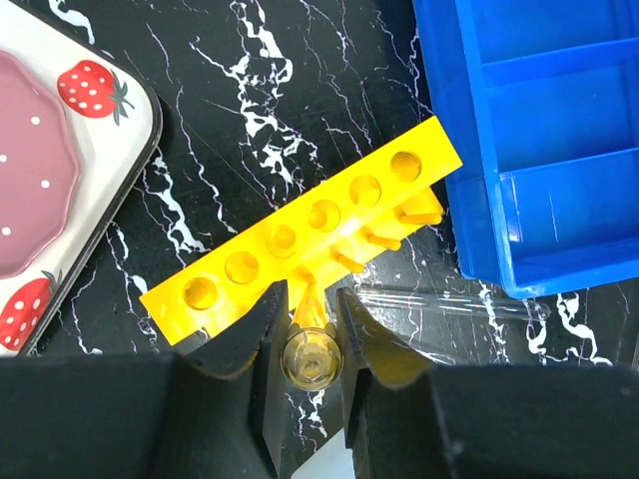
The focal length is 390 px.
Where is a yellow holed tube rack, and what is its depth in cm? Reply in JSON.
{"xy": [355, 217], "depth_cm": 25.8}
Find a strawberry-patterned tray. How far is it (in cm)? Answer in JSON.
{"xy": [78, 117], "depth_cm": 32.3}
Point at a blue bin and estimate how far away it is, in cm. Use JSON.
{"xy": [533, 79], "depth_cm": 34.8}
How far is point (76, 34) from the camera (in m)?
0.326
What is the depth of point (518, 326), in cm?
36.3
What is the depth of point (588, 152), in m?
0.356
